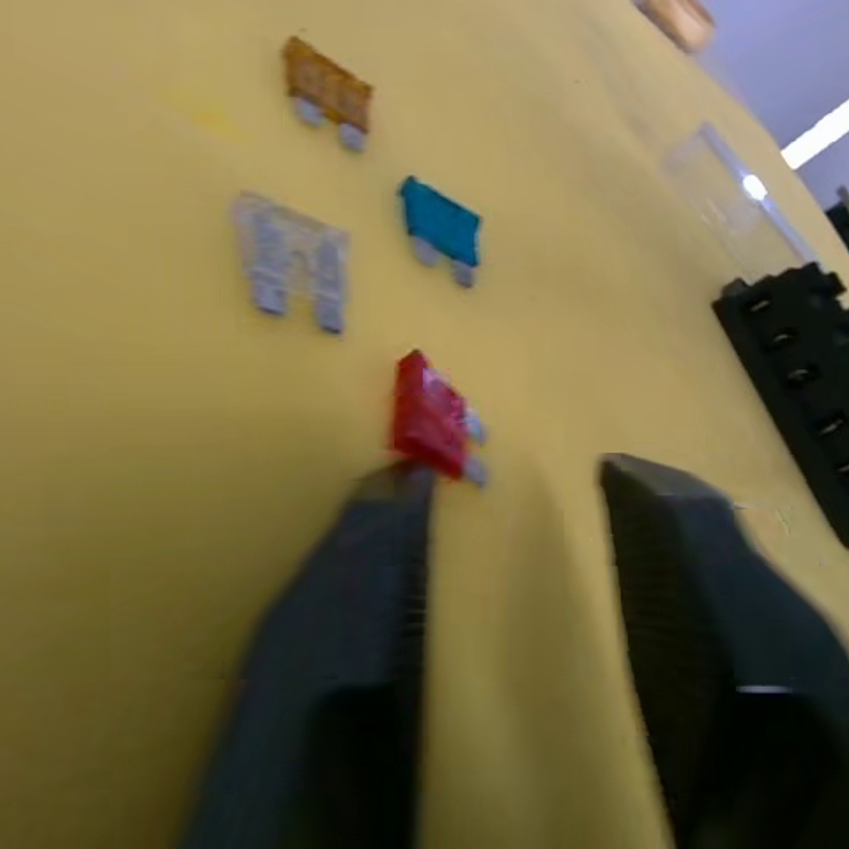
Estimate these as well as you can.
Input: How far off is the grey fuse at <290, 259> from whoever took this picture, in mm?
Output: around 117 mm
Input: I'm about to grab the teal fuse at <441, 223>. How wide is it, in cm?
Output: around 1.9 cm
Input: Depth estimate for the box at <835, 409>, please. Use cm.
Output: around 23.4 cm
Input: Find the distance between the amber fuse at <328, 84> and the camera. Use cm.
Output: around 15.0 cm
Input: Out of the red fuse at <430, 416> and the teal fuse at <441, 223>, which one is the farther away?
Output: the teal fuse
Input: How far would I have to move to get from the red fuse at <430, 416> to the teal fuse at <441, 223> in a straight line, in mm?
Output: around 55 mm
